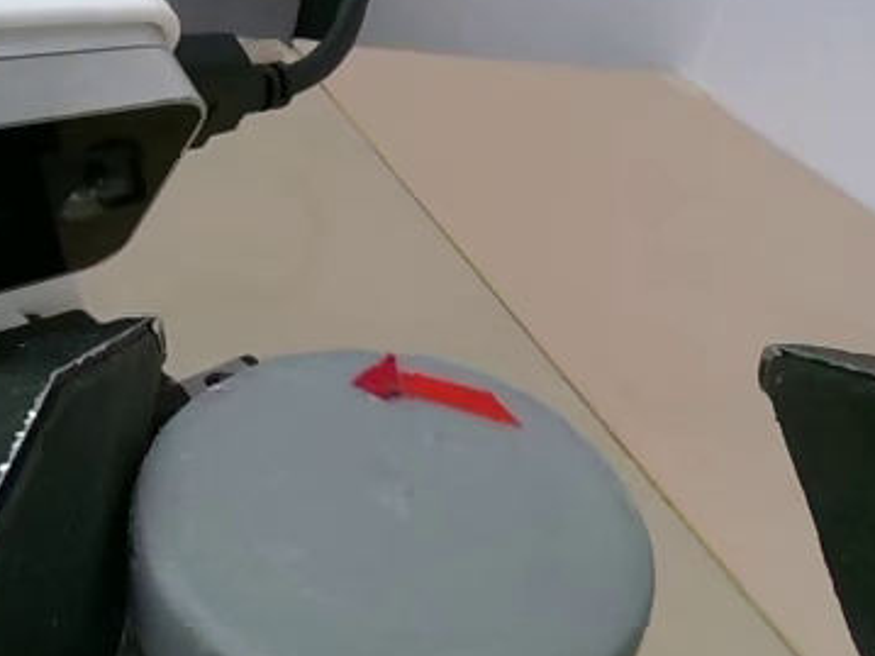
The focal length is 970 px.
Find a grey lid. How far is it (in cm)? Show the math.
Pixel: (386, 552)
Edge pixels: (131, 532), (651, 614)
Size in the image = sqrt((651 - 131)**2 + (614 - 532)**2) = 526 px
Real size ~ 4.4 cm
Distance from the camera = focal length * real size / size in the image = 970 * 4.4 / 526 = 8.1 cm
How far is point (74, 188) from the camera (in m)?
0.126
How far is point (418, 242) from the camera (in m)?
0.521
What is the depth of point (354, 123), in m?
0.622
